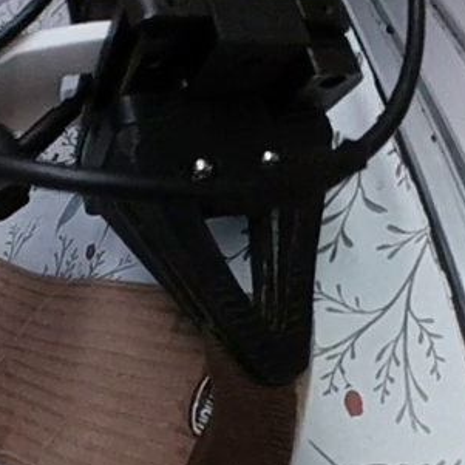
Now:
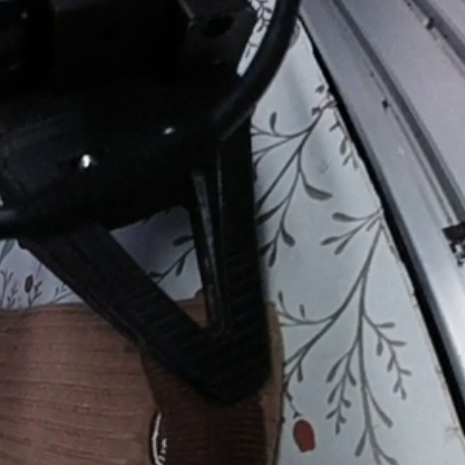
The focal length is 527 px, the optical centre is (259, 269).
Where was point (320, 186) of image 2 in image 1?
[377, 200]
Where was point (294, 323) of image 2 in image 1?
[350, 311]
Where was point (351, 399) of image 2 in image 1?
[395, 376]
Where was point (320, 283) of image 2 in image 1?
[374, 281]
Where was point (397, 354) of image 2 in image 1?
[435, 344]
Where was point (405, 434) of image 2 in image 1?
[438, 408]
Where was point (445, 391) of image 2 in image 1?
out of view
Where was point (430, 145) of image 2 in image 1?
out of view
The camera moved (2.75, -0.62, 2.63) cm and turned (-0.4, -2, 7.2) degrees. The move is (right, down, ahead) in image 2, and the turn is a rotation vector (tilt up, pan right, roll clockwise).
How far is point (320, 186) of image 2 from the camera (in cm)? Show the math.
In image 1: (377, 200)
Lens distortion: small
Corrected for the turn = (377, 200) rotated by (0.4, 2, -7.2) degrees = (387, 180)
Parallax in x = 387 - 320 = 67 px
Pixels from centre = 387 - 259 = 128 px
Depth = (focal length · move right - pixels from centre · move ahead) / parallax = (527 · 2.75 - 128 · 2.63) / 67 = (1449.25 - 336.64) / 67 = 1112.61 / 67 = 16.6 cm
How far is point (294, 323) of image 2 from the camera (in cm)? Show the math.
In image 1: (350, 311)
Lens distortion: small
Corrected for the turn = (350, 311) rotated by (0.4, 2, -7.2) degrees = (373, 295)
Parallax in x = 373 - 294 = 79 px
Pixels from centre = 373 - 259 = 114 px
Depth = (focal length · move right - pixels from centre · move ahead) / parallax = (527 · 2.75 - 114 · 2.63) / 79 = (1449.25 - 299.82) / 79 = 1149.43 / 79 = 14.5 cm
